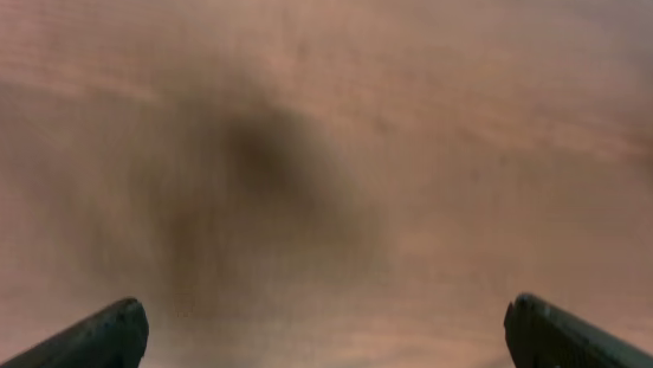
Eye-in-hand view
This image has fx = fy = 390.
farthest of the surface at <366, 285> and the surface at <538, 157>: The surface at <538, 157>
distance the surface at <241, 297> to the surface at <366, 285>: 90 mm
closest to lens, the surface at <373, 127> or the surface at <439, 346>: The surface at <439, 346>
depth reading for the surface at <5, 234>: 235 mm
the surface at <168, 122> camera range: 288 mm
the surface at <439, 346> ↔ the surface at <538, 157> distance: 212 mm
